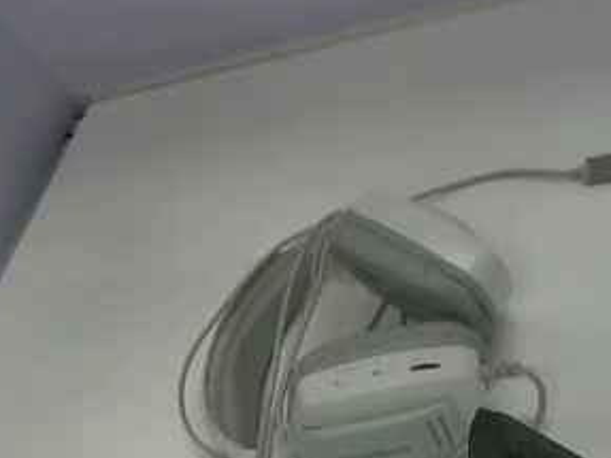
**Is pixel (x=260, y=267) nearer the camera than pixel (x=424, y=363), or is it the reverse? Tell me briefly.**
Pixel (x=424, y=363) is in front.

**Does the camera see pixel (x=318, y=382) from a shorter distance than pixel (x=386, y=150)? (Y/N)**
Y

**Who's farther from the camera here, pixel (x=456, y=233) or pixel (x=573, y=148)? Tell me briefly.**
The more distant is pixel (x=573, y=148).

